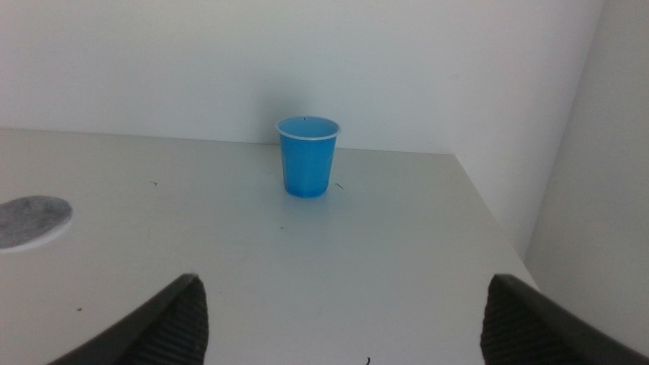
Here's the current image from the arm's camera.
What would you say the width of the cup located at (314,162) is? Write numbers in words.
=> Six centimetres
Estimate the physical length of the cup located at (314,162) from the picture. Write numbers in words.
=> Ten centimetres
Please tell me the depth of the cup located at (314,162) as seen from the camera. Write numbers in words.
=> Fifty centimetres
